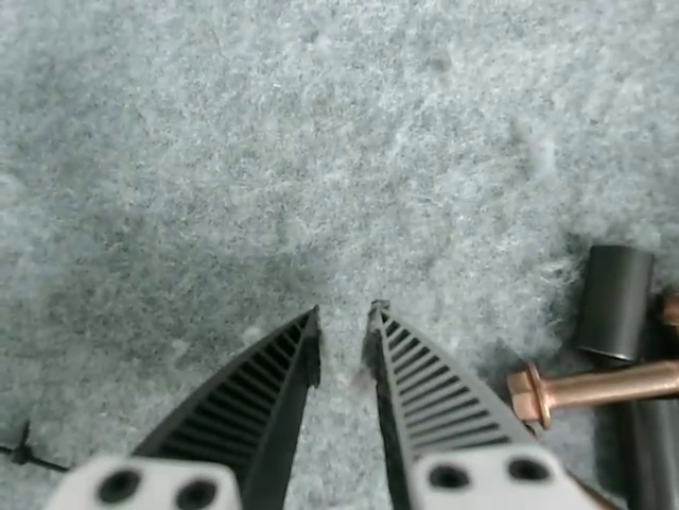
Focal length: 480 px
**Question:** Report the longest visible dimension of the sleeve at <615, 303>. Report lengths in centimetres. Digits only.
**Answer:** 3.3

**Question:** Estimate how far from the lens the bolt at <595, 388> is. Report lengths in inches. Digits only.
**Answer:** 5.3

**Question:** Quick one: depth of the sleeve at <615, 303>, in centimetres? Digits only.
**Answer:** 13.9

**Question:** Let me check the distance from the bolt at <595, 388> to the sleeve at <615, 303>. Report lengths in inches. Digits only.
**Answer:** 1.0

